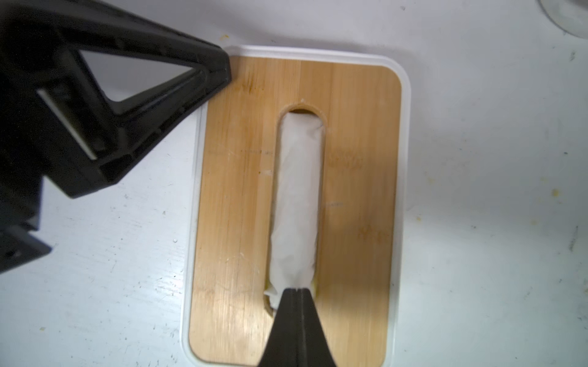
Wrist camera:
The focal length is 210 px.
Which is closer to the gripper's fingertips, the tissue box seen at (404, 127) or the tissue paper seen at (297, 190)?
tissue paper
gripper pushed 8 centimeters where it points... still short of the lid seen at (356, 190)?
No
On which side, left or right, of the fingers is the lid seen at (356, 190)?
right
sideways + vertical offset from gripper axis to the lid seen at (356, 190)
3.6 centimeters right and 2.9 centimeters up
